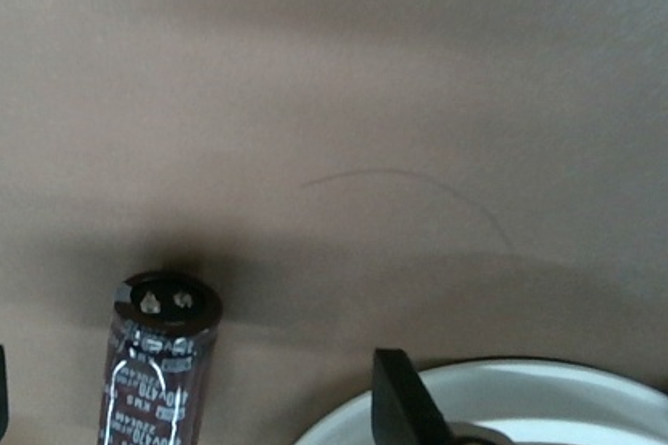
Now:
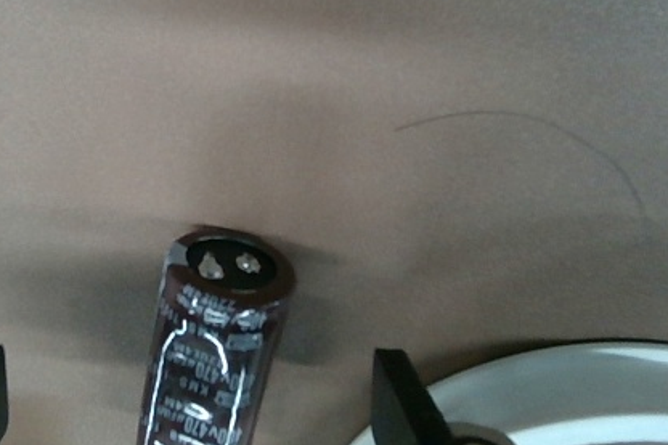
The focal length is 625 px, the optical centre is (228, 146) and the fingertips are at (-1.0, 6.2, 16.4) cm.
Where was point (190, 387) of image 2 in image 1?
[135, 403]
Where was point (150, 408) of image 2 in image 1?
[106, 424]
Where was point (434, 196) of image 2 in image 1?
[338, 239]
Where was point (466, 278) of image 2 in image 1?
[371, 308]
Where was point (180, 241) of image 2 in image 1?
[128, 282]
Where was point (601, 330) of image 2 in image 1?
[488, 349]
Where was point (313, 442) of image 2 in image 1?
out of view
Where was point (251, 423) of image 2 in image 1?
[191, 433]
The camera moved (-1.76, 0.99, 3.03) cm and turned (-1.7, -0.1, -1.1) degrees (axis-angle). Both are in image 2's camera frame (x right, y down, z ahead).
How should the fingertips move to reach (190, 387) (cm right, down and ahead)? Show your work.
Match in image 1: (135, 403)
Lens distortion: small
With the camera's turn undone = (135, 403) rotated by (1.7, 0.1, 1.1) degrees = (133, 380)
Shift in x = 133 − 190 = -57 px
Pixels from centre = 133 − 228 = -95 px
Depth = (focal length × move right − pixels from centre × move ahead) ÷ shift = (625 × (-1.76) − (-95) × 3.03) ÷ (-57) = (-1100 − (-287.85)) ÷ (-57) = -812.15 ÷ (-57) = 14.2 cm
Right of the camera = (x − centre x) × depth ÷ focal length = (190 − 228) × 14.2 ÷ 625 = -0.9 cm
Down from the camera = (y − centre y) × depth ÷ focal length = (387 − 146) × 14.2 ÷ 625 = 5.5 cm
From the fingertips = (right, down, depth) − fingertips = (-0.9, 5.5, 14.2) − (-1.0, 6.2, 16.4) = (0.1, -0.7, -2.2) cm
Between the fingers? yes
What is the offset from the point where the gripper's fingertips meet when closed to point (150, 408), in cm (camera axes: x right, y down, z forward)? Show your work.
Match in image 1: (106, 424)
Lens distortion: small
With the camera's turn undone = (106, 424) rotated by (1.7, 0.1, 1.1) degrees = (104, 400)
Shift in x = 104 − 150 = -46 px
Pixels from centre = 104 − 228 = -124 px
Depth = (focal length × move right − pixels from centre × move ahead) ÷ shift = (625 × (-1.76) − (-124) × 3.03) ÷ (-46) = (-1100 − (-375.72)) ÷ (-46) = -724.28 ÷ (-46) = 15.7 cm
Right of the camera = (x − centre x) × depth ÷ focal length = (150 − 228) × 15.7 ÷ 625 = -2.0 cm
Down from the camera = (y − centre y) × depth ÷ focal length = (408 − 146) × 15.7 ÷ 625 = 6.6 cm
From the fingertips = (right, down, depth) − fingertips = (-2.0, 6.6, 15.7) − (-1.0, 6.2, 16.4) = (-1.0, 0.4, -0.7) cm
Between the fingers? yes
